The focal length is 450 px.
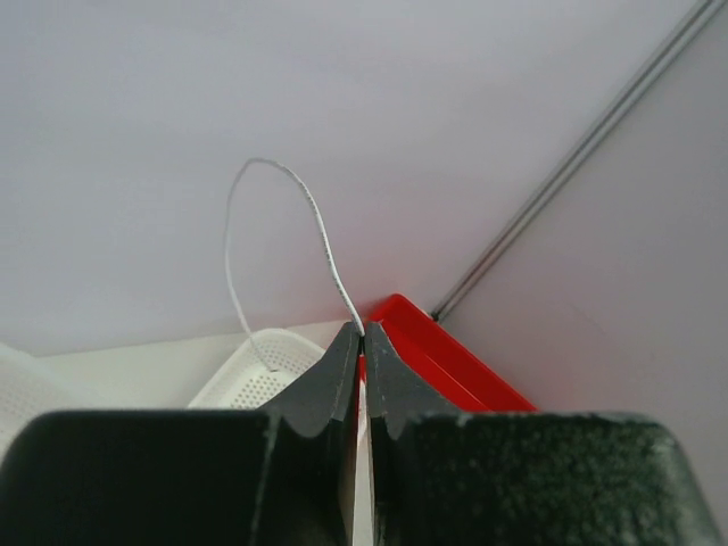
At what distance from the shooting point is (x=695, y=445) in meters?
0.764

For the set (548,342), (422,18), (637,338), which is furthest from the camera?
(548,342)

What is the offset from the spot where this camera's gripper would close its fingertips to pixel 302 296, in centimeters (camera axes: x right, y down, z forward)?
(-12.1, 1.4, 69.9)

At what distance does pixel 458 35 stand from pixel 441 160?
0.676ft

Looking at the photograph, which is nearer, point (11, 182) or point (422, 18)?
point (11, 182)

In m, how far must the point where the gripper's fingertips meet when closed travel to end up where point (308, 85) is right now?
0.441

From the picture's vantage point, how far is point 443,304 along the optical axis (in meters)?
1.178

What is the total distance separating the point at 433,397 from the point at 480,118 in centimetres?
68.7

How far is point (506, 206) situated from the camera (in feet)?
3.093

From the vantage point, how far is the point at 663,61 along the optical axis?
769 millimetres

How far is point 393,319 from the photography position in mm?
1050

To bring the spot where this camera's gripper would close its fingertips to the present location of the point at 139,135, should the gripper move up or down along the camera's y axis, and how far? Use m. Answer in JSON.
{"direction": "up", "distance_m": 0.169}

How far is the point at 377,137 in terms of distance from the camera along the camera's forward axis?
0.622 metres

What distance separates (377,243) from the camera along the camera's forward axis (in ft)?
2.713

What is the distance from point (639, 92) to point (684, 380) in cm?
52.1

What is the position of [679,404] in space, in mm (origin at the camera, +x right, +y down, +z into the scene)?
(553, 220, 780)

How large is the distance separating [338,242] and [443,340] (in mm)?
384

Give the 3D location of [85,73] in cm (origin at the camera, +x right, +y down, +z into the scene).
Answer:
(-25.4, -18.7, 40.0)

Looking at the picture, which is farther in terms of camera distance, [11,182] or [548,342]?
[548,342]

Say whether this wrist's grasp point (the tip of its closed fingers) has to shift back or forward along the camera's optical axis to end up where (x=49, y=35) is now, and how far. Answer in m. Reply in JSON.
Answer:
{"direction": "forward", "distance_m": 0.217}

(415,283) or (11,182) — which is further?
(415,283)

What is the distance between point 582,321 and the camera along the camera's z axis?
90.9cm

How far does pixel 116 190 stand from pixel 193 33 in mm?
198

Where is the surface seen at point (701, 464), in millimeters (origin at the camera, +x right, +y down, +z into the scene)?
(576, 317, 759)

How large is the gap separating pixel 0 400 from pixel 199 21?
1.737 feet

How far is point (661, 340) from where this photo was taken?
79.9 centimetres

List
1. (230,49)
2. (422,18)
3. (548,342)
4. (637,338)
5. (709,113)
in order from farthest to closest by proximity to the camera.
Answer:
(548,342) → (637,338) → (709,113) → (422,18) → (230,49)
